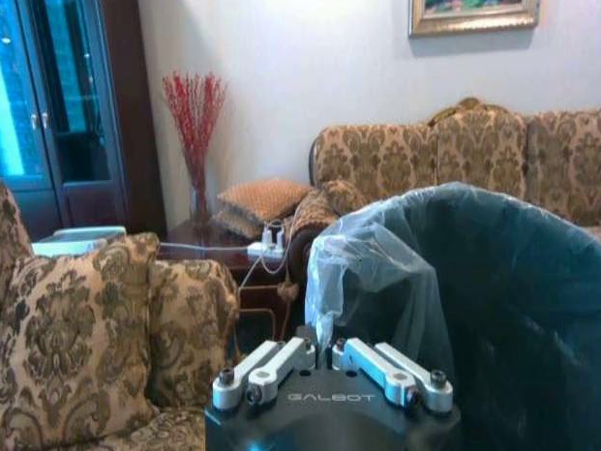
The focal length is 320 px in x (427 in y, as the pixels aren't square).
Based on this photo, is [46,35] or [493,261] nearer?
[493,261]

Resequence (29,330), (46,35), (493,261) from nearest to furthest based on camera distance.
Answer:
(493,261) → (29,330) → (46,35)

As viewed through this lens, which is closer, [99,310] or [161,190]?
[99,310]

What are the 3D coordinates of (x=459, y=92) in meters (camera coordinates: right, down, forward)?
(1.047, -0.659, 2.042)

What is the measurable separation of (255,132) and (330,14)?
29.78 inches

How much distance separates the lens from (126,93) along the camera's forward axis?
1.921m

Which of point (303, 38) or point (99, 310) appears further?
point (303, 38)

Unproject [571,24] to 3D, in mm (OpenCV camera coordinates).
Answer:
(1692, -939, 1926)

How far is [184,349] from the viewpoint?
34.24 inches

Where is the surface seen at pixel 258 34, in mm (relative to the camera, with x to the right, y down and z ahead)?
(-273, -947, 2072)

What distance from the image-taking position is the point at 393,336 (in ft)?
0.691

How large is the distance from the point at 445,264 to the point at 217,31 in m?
2.200

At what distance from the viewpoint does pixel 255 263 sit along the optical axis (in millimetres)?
1482

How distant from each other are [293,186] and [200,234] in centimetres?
59.8

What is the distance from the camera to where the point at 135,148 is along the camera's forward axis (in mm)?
1997

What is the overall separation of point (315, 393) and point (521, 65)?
2.479 metres

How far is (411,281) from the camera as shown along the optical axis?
210 millimetres

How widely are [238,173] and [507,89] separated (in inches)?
72.69

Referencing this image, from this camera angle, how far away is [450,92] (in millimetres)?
2046

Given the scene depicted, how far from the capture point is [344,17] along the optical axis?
201.9 cm

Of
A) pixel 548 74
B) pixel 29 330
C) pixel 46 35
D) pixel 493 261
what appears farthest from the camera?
pixel 548 74

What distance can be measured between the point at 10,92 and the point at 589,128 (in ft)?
11.025

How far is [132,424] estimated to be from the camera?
2.502 feet
